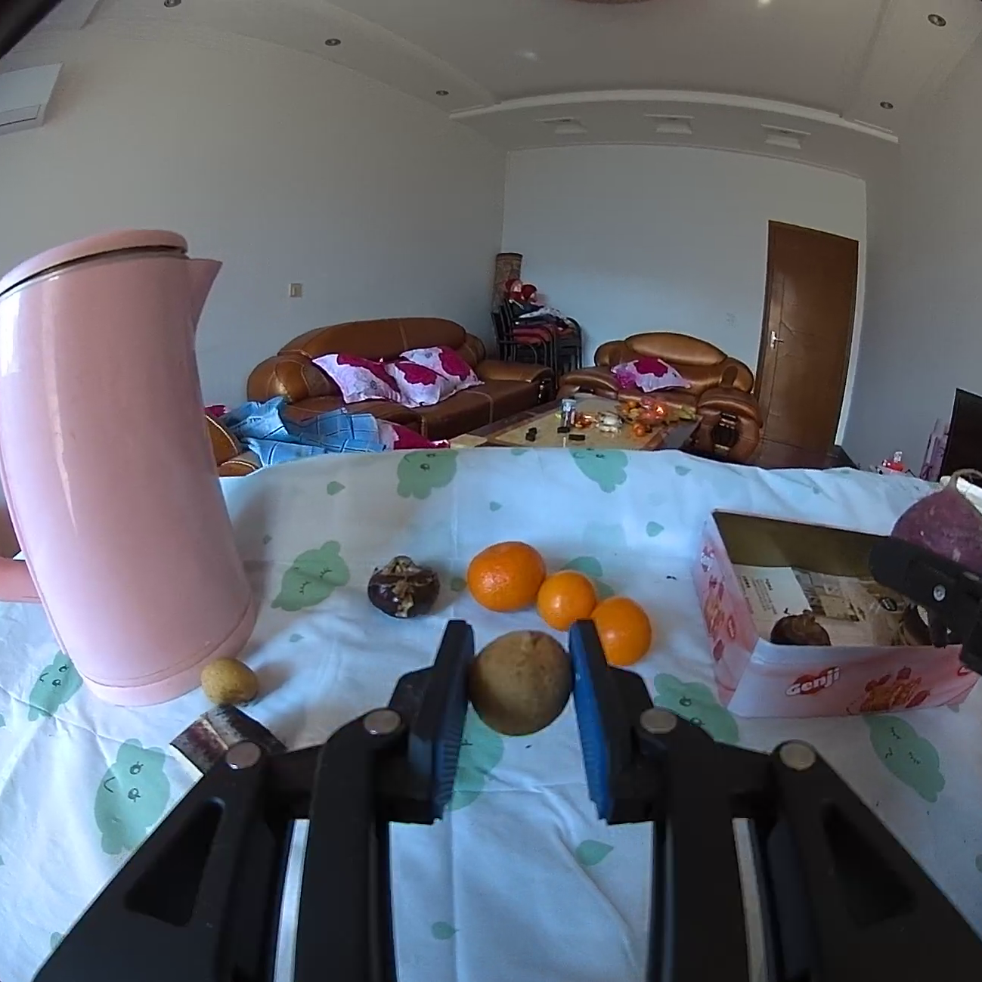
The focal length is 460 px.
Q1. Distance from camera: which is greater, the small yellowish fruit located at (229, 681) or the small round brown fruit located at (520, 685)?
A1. the small yellowish fruit

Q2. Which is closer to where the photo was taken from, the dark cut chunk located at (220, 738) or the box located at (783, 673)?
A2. the dark cut chunk

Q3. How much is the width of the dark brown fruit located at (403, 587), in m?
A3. 0.041 meters

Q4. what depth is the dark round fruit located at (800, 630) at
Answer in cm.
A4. 22.5 centimeters

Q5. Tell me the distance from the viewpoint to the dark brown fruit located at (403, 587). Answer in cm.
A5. 25.8 centimeters

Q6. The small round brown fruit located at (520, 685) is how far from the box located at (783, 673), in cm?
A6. 15.4 centimeters

